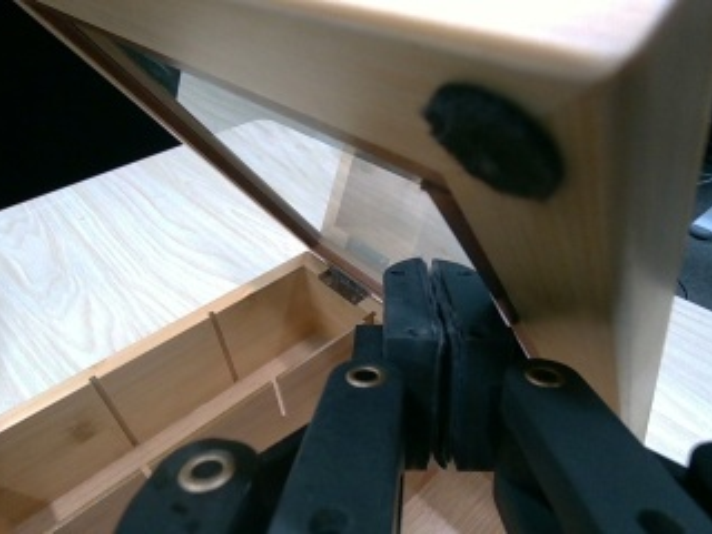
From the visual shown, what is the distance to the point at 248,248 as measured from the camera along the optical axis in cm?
47.7

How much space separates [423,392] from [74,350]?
1.270 feet

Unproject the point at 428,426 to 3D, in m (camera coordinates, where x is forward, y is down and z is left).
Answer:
(0.081, 0.027, -0.012)

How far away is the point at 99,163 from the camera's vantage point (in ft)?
3.52

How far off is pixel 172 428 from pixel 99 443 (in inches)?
1.66

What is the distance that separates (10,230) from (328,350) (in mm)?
455

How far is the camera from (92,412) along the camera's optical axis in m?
0.27

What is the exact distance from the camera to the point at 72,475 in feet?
0.93

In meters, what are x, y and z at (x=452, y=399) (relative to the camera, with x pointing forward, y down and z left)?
(0.080, 0.022, -0.016)

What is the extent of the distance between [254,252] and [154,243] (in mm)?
107

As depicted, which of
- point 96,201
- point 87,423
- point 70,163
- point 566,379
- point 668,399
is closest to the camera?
point 566,379

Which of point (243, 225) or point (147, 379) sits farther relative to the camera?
point (243, 225)

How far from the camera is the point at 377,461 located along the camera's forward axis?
5.5 centimetres

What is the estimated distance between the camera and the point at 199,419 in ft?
1.04

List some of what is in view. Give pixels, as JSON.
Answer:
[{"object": "black rubber bumper", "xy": [492, 139]}]

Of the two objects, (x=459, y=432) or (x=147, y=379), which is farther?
(x=147, y=379)

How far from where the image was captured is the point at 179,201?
0.56 meters

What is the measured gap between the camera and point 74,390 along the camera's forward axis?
25.9cm
